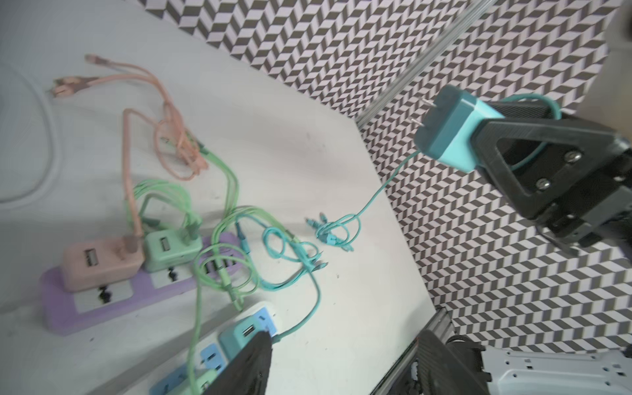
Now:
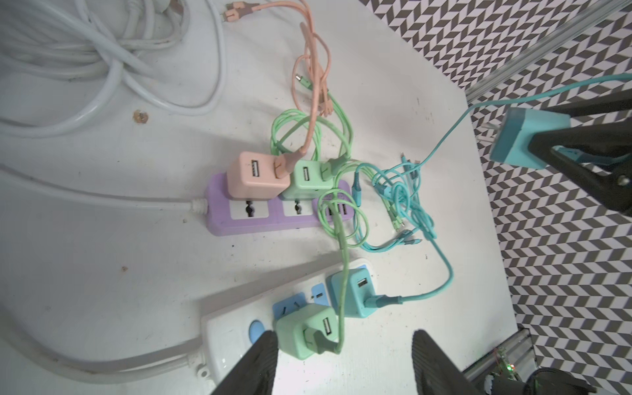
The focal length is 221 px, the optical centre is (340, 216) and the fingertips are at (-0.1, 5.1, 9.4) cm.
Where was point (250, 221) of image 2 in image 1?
[107, 307]
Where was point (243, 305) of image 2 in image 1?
out of view
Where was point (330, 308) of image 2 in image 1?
[213, 369]
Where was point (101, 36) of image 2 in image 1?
out of view
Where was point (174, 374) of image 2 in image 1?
out of view
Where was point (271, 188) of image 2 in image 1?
[121, 270]
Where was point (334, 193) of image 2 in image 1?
[213, 249]
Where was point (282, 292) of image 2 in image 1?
[162, 370]
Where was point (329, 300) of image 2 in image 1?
[224, 357]
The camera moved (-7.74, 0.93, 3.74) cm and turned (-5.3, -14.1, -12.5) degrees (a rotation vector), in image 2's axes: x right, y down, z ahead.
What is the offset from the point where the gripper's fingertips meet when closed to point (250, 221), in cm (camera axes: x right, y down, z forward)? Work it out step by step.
Same point in image 1: (107, 307)
Lens distortion: small
Without the rotation = (107, 307) rotated by (5.3, 14.1, 12.5) degrees = (194, 233)
Shift in x = 194 − 250 = -56 px
Pixels from centre = 194 − 340 = -146 px
Depth = (focal length × move right − pixels from centre × move ahead) ÷ shift = (221 × (-7.74) − (-146) × 3.74) ÷ (-56) = (-1710.54 − (-546.04)) ÷ (-56) = -1164.5 ÷ (-56) = 20.8 cm
Right of the camera = (x − centre x) × depth ÷ focal length = (250 − 340) × 20.8 ÷ 221 = -8.5 cm
Down from the camera = (y − centre y) × depth ÷ focal length = (221 − 216) × 20.8 ÷ 221 = 0.5 cm
From the fingertips = (right, down, depth) − fingertips = (-8.5, 0.5, 20.8) − (-0.1, 5.1, 9.4) = (-8.4, -4.6, 11.4) cm
Between the fingers? no
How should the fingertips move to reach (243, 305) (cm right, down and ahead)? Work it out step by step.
Same point in image 1: out of view, so can't triangulate
Depth ≈ 18.9 cm
Right of the camera ≈ -8.4 cm
Down from the camera ≈ 7.1 cm
From the fingertips = (right, down, depth) − fingertips = (-8.4, 7.1, 18.9) − (-0.1, 5.1, 9.4) = (-8.3, 2.0, 9.5) cm
Between the fingers? no
